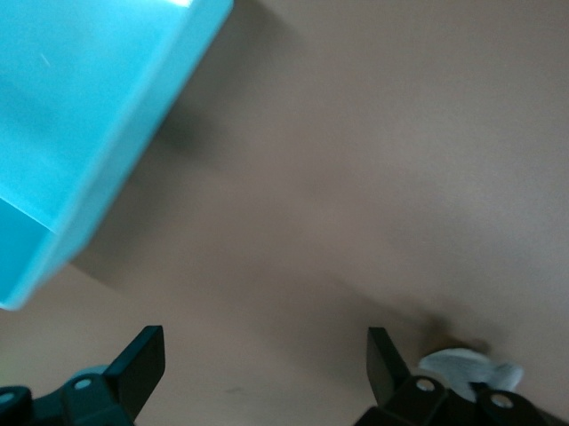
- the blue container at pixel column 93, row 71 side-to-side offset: left 165 millimetres
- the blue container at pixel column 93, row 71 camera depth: 309 millimetres
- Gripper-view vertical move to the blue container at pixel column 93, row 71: up
